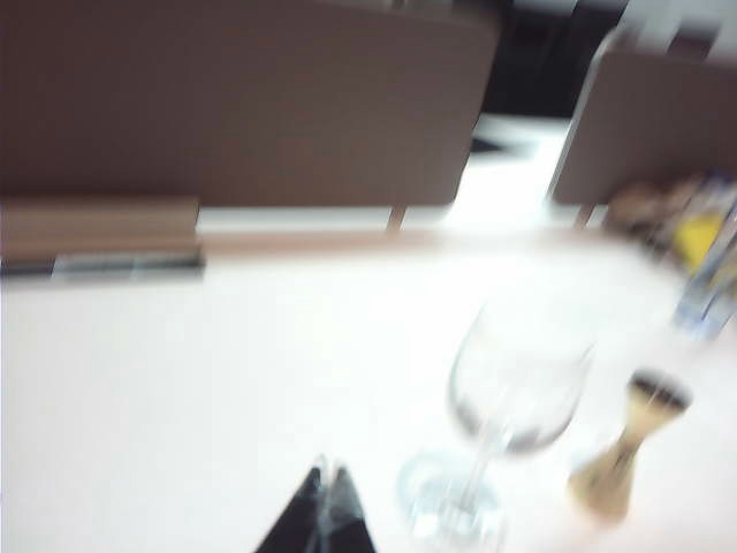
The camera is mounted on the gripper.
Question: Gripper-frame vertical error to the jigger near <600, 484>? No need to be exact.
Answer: 275 mm down

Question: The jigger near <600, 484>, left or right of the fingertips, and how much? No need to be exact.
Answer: 188 mm right

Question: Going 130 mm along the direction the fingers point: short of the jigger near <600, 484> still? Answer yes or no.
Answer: yes

